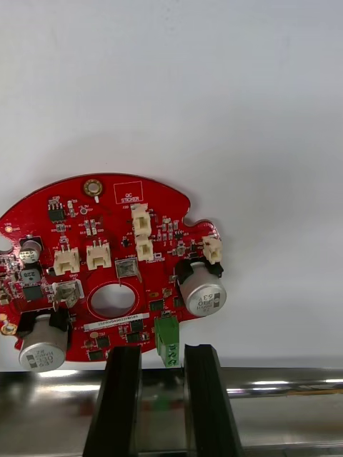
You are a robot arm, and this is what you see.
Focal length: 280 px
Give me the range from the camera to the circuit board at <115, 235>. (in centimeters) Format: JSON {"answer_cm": 10.2}
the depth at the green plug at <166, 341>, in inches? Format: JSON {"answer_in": 4.6}
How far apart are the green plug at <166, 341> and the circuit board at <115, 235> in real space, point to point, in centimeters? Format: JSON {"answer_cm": 5.1}
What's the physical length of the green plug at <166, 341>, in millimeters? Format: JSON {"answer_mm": 22}
